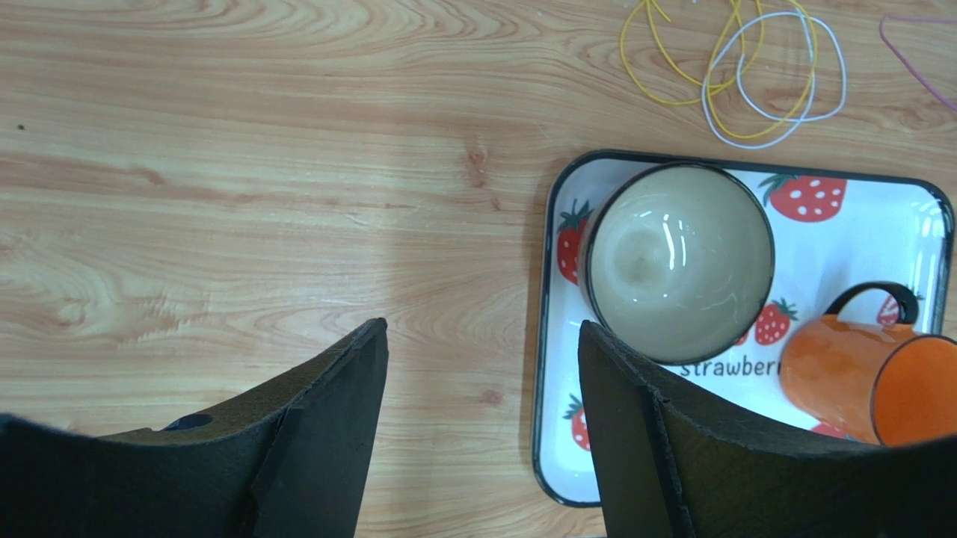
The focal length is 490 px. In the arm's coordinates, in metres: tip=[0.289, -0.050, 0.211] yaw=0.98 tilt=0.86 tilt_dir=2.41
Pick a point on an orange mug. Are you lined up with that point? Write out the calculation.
Orange mug: pixel (869, 374)
Spot straight below the gripper: (437, 291)
Gap right in the picture ≈ 0.283 m
Gap up in the picture ≈ -0.050 m
Picture right, in the arm's axes = (cos(yaw), sin(yaw)) = (cos(0.98), sin(0.98)) = (0.557, 0.830)
Picture up, in the arm's axes = (-sin(yaw), cos(yaw)) = (-0.830, 0.557)
Move = gap right × picture right + gap up × picture up = 0.283 × (0.557, 0.830) + (-0.050) × (-0.830, 0.557) = (0.199, 0.207) m
New position = tip + move = (0.289, -0.050) + (0.199, 0.207) = (0.488, 0.157) m
Length of the move = √(0.199² + 0.207²) = 0.287 m
Lined up (within 0.02 m)? 0.287 ≥ 0.02, so no
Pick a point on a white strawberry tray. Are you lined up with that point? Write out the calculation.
White strawberry tray: pixel (862, 226)
Spot straight below the gripper: (437, 291)
Gap right in the picture ≈ 0.352 m
Gap up in the picture ≈ 0.055 m
Picture right, in the arm's axes = (cos(yaw), sin(yaw)) = (cos(0.98), sin(0.98)) = (0.557, 0.830)
Picture up, in the arm's axes = (-sin(yaw), cos(yaw)) = (-0.830, 0.557)
Move = gap right × picture right + gap up × picture up = 0.352 × (0.557, 0.830) + 0.055 × (-0.830, 0.557) = (0.150, 0.323) m
New position = tip + move = (0.289, -0.050) + (0.150, 0.323) = (0.439, 0.273) m
Length of the move = √(0.150² + 0.323²) = 0.356 m
Lined up (within 0.02 m)? 0.356 ≥ 0.02, so no
